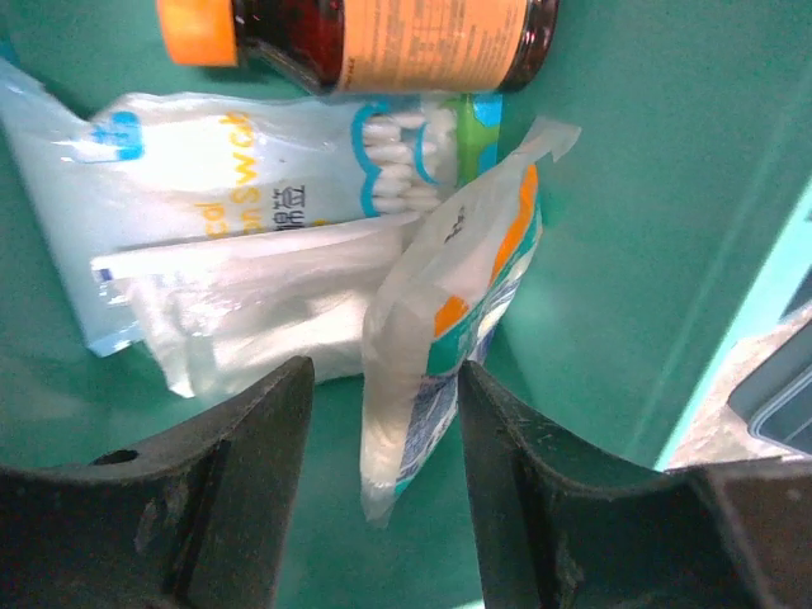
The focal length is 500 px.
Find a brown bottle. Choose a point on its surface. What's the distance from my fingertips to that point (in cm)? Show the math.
Where the fingertips would meet: at (408, 370), depth ≈ 14.9 cm
Brown bottle: at (334, 45), depth ≈ 11.9 cm
Ahead = object depth − fingertip depth = 11.9 − 14.9 = -3.0 cm
Right of the fingertips ≈ -1.8 cm
Down from the fingertips ≈ -8.2 cm
Distance = √(ahead² + right² + down²) = √((-3.0)² + (-1.8)² + (-8.2)²) = 8.9 cm
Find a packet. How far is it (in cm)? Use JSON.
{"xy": [435, 311], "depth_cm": 11.6}
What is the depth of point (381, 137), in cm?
15.8
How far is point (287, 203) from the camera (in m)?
0.158
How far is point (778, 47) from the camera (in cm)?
8.4
